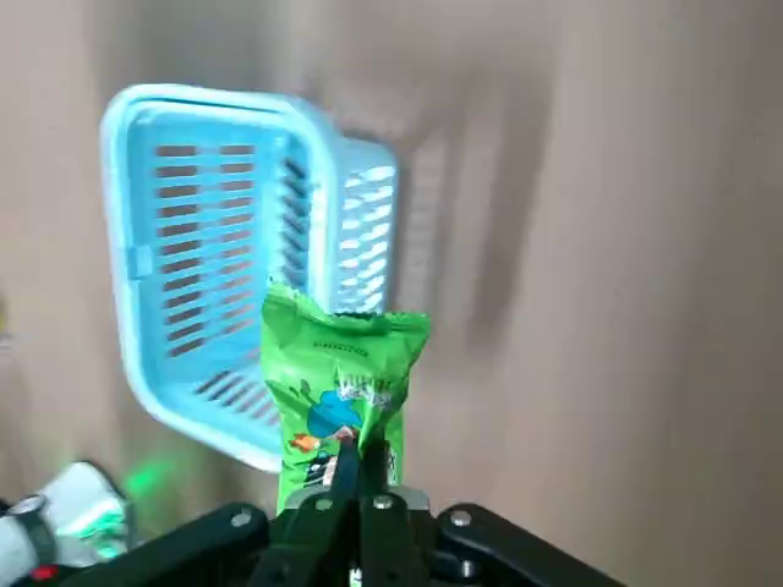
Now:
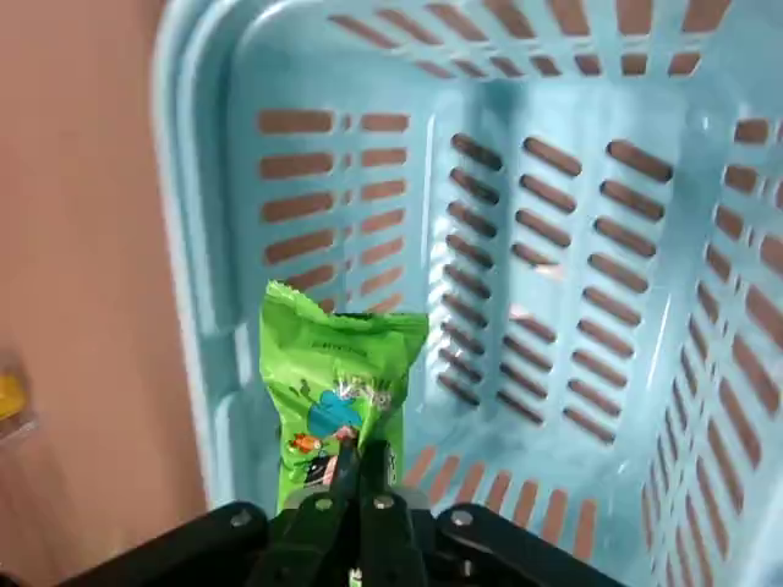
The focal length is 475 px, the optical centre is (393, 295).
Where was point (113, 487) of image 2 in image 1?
[68, 392]
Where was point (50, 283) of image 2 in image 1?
[30, 231]
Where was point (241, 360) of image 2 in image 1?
[143, 262]
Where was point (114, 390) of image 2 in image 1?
[74, 314]
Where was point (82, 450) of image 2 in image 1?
[46, 363]
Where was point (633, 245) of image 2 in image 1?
hidden
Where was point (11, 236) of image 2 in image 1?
[1, 194]
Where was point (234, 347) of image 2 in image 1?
[139, 256]
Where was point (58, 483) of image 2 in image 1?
[23, 393]
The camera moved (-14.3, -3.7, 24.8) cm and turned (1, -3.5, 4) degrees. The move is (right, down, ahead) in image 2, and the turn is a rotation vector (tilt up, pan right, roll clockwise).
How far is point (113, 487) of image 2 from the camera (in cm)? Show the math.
Same point in image 1: (68, 392)
Lens distortion: small
With the camera's turn undone = (68, 392) rotated by (-1, 3.5, -4) degrees = (115, 418)
Parallax in y = 418 − 487 = -69 px
Pixels from centre = 418 − 295 = 123 px
Depth = (focal length × move down − pixels from centre × move ahead) / parallax = (475 × (-3.7) − 123 × 24.8) / (-69) = (-1757.5 − 3050.4) / (-69) = -4807.9 / (-69) = 69.7 cm
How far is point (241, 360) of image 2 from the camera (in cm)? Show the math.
Same point in image 1: (143, 262)
Lens distortion: small
With the camera's turn undone = (143, 262) rotated by (-1, 3.5, -4) degrees = (178, 287)
Parallax in y = 287 − 360 = -73 px
Pixels from centre = 287 − 295 = -8 px
Depth = (focal length × move down − pixels from centre × move ahead) / parallax = (475 × (-3.7) − (-8) × 24.8) / (-73) = (-1757.5 − (-198.4)) / (-73) = -1559.1 / (-73) = 21.4 cm
